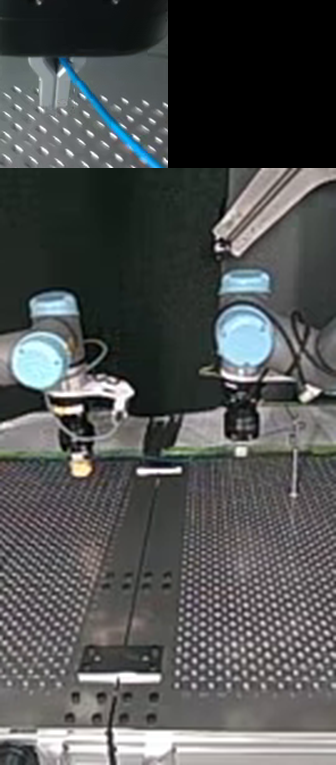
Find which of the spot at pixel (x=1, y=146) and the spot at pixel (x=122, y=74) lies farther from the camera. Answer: The spot at pixel (x=122, y=74).
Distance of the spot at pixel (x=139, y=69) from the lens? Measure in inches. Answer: 14.3 inches.
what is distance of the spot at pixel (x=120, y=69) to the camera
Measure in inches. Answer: 14.0 inches.
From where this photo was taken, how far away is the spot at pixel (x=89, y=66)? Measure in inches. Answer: 13.6 inches.
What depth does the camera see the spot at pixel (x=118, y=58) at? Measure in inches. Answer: 14.4 inches.
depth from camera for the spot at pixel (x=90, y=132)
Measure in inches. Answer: 11.4 inches.
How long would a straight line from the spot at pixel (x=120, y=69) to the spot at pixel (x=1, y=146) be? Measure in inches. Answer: 6.0 inches.
